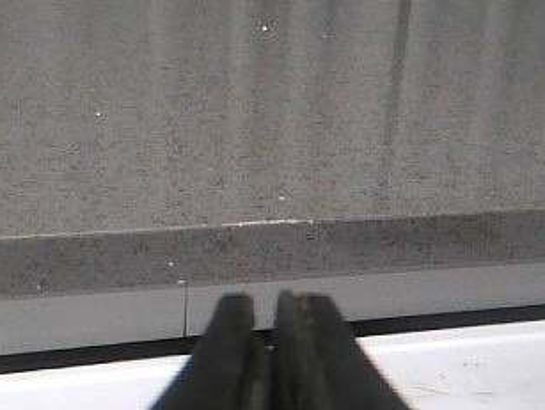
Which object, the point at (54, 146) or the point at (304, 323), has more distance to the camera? The point at (54, 146).
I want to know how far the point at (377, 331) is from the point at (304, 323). 514 mm.
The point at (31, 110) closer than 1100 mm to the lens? Yes.
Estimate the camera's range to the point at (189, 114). 704 mm.
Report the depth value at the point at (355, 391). 94 mm.
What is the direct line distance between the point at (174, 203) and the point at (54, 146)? 124 mm.
